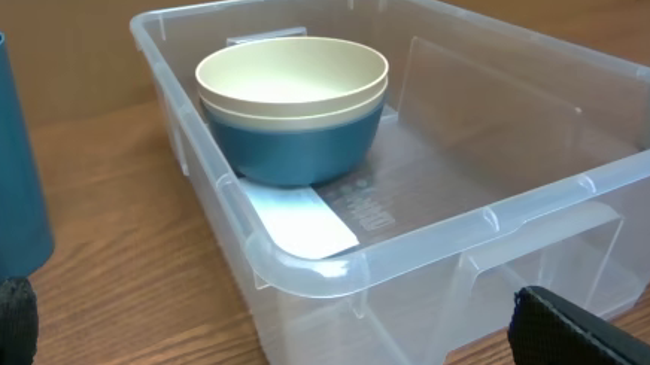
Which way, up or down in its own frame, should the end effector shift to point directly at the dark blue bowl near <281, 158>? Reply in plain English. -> To aim directly at the dark blue bowl near <281, 158>, the end effector must shift, in its own frame, down.
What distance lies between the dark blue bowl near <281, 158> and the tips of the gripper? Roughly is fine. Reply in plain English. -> Measured from the fingertips, the dark blue bowl near <281, 158> is 29 centimeters away.
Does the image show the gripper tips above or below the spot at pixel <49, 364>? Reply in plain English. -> In the image, the gripper tips are above the spot at pixel <49, 364>.
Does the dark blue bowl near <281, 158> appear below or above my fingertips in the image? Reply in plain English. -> The dark blue bowl near <281, 158> appears above the fingertips in the image.
